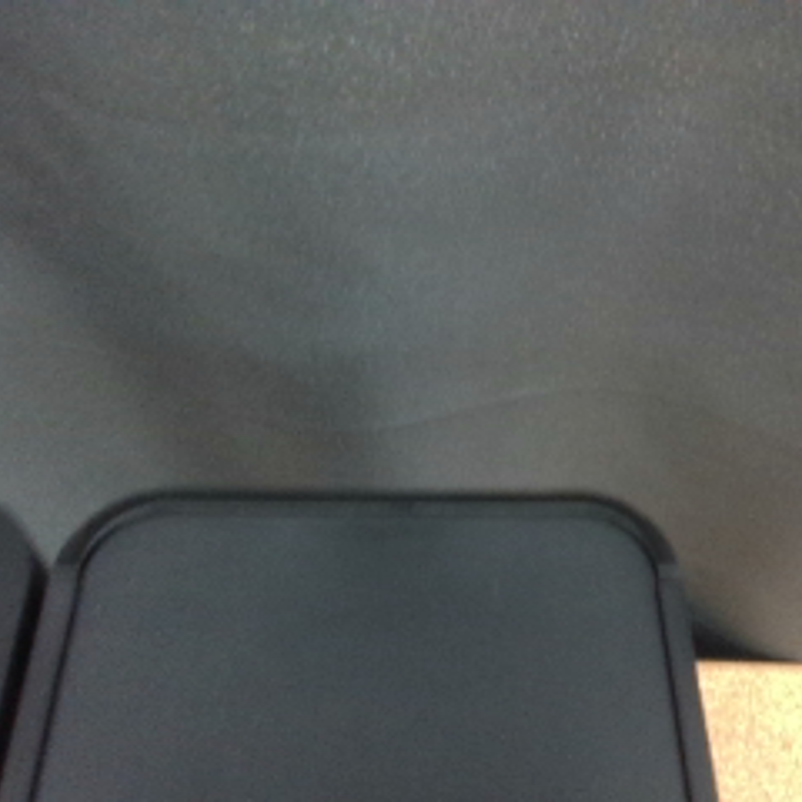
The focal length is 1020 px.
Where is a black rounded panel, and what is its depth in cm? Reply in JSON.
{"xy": [355, 653], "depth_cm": 18.7}
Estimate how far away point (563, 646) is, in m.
0.192
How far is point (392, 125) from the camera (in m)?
0.251
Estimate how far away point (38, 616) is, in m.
0.187
